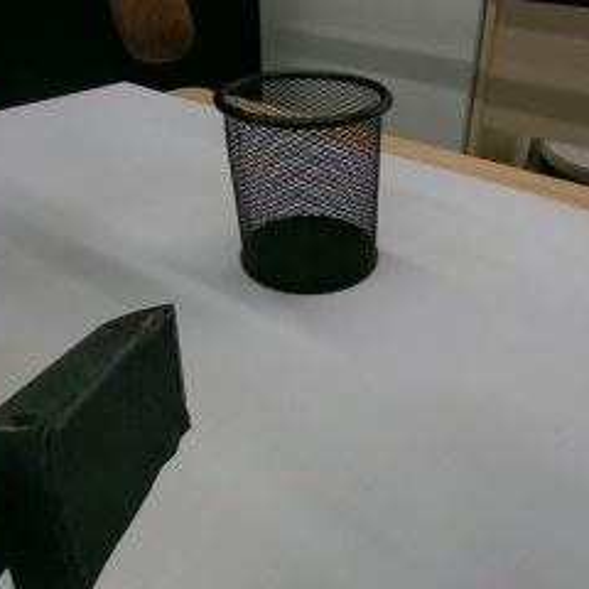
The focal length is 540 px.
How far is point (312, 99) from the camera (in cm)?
31.0
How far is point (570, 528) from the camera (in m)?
0.187
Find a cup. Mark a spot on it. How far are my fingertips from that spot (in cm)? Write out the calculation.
Where the fingertips would meet: pixel (409, 324), depth ≈ 11.2 cm
Cup: pixel (327, 168), depth ≈ 25.8 cm
Ahead = object depth - fingertip depth = 25.8 - 11.2 = 14.6 cm
Right of the fingertips ≈ -2.8 cm
Down from the fingertips ≈ -6.7 cm
Total distance = √(ahead² + right² + down²) = √(14.6² + (-2.8)² + (-6.7)²) = 16.3 cm
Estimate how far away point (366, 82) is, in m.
0.295
